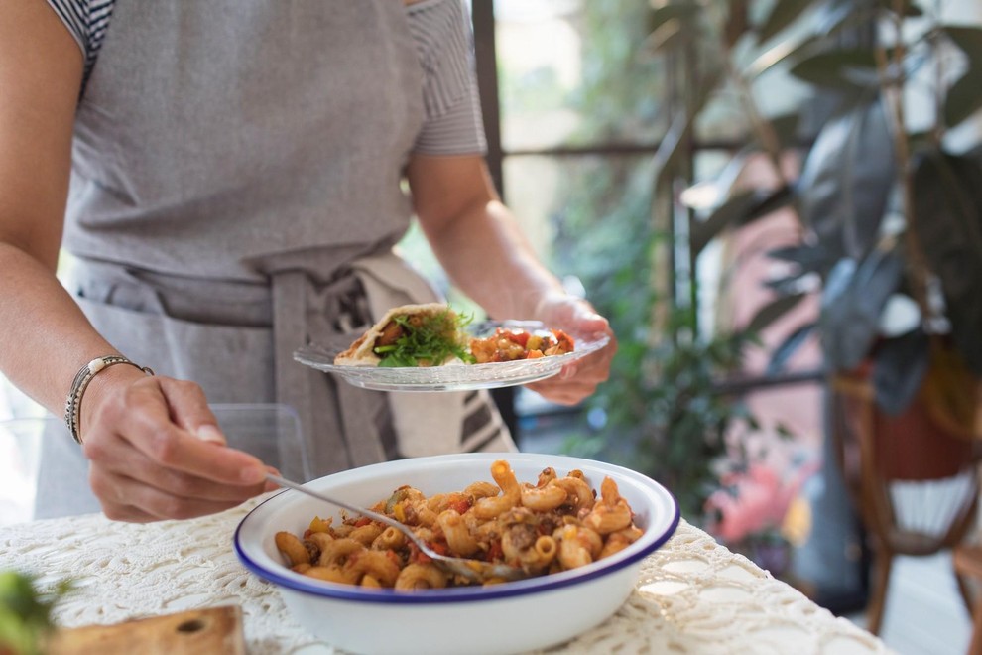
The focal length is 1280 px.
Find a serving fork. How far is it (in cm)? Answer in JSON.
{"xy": [438, 559], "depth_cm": 73.0}
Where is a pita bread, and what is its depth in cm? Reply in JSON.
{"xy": [376, 331], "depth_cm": 98.3}
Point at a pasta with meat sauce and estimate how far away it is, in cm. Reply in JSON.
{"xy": [469, 531], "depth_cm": 76.3}
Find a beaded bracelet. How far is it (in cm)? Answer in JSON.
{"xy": [83, 384], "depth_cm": 79.8}
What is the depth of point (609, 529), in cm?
74.7
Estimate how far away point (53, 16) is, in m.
0.942
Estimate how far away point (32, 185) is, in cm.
92.3
